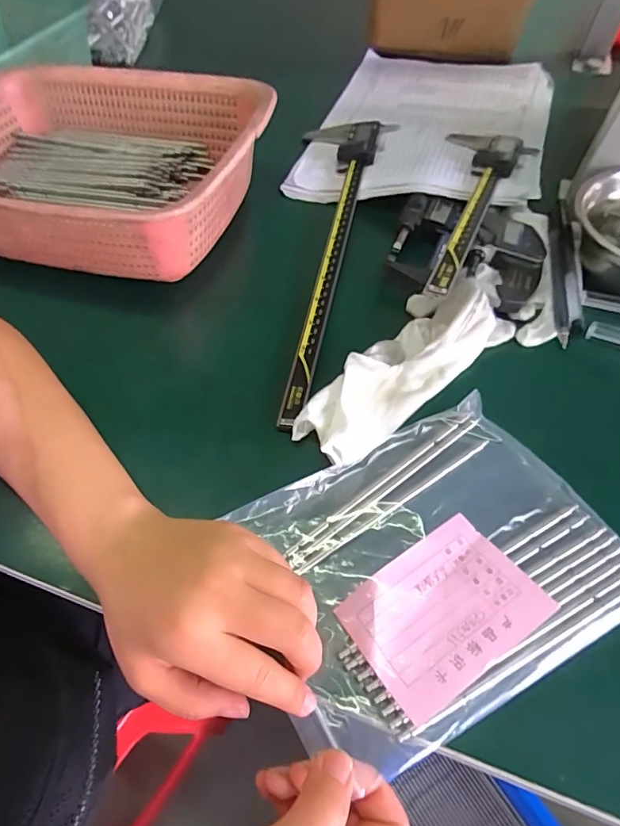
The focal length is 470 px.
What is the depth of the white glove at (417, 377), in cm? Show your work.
Opposite edges: (292, 440), (495, 276)
Real size ≈ 17.5 cm
Size in pixels = √((495 - 292)² + (440 - 276)²) = 261 px
Depth = focal length × real size / size in pixels = 470 × 17.5 / 261 = 31.5 cm
